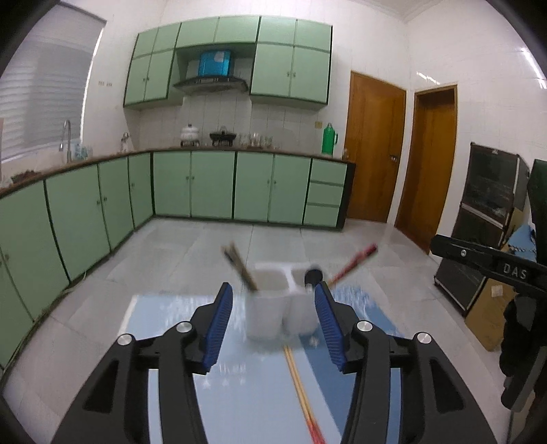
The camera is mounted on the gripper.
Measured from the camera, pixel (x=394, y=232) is 2.5 m away.
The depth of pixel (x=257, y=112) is 2.2 m.
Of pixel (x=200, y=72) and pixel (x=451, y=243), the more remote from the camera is pixel (x=200, y=72).
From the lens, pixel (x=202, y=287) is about 1.2 m away.
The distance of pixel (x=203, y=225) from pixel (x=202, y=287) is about 1.0 m.
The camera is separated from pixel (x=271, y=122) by 2.3 m.
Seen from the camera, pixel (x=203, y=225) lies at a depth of 2.1 m.
